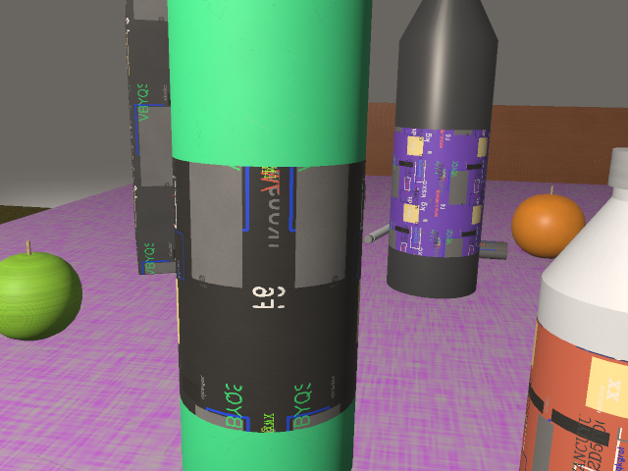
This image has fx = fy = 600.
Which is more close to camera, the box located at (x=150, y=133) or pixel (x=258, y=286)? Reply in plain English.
pixel (x=258, y=286)

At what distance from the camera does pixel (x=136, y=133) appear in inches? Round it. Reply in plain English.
I'd say 23 inches.

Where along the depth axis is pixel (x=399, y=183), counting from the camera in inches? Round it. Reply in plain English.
About 22 inches.

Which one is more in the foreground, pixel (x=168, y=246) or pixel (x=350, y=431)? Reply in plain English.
pixel (x=350, y=431)

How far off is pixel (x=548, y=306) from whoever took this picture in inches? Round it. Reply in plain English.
About 9 inches from the camera.

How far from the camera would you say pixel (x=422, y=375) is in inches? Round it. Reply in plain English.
16 inches.

